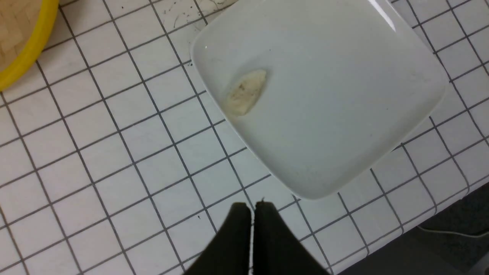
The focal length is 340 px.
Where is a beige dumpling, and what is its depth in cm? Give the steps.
Position in the image: (243, 96)
Opposite edges: (232, 113), (260, 69)
Span in the image = sqrt((260 - 232)**2 + (113 - 69)**2) = 52 px
Actual span ~ 5.7 cm
Distance from the camera = focal length * actual span / span in the image = 340 * 5.7 / 52 = 37.3 cm
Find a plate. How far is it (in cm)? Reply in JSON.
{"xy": [357, 83], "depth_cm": 40.9}
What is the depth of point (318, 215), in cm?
39.2
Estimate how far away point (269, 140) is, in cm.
39.2
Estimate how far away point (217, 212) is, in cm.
38.2
